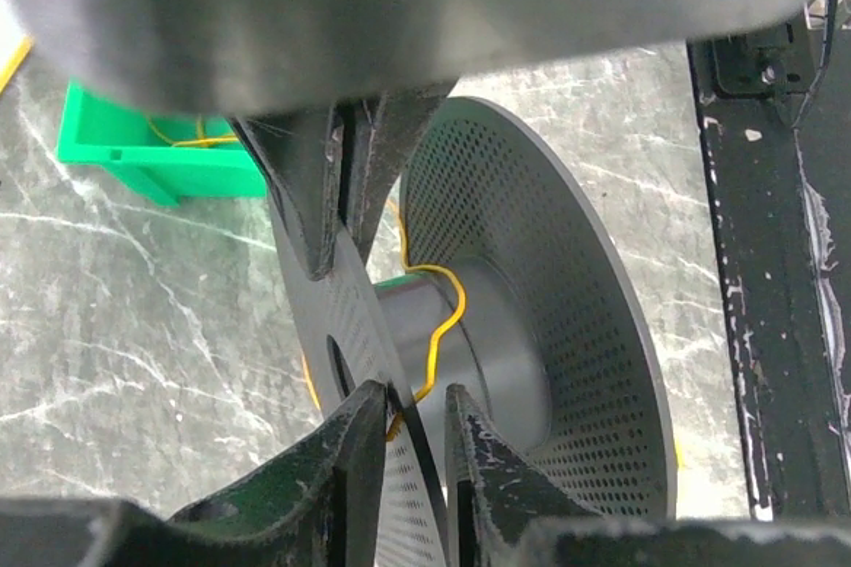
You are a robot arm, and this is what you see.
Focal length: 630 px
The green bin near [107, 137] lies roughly 33.3 centimetres from the fingertips.
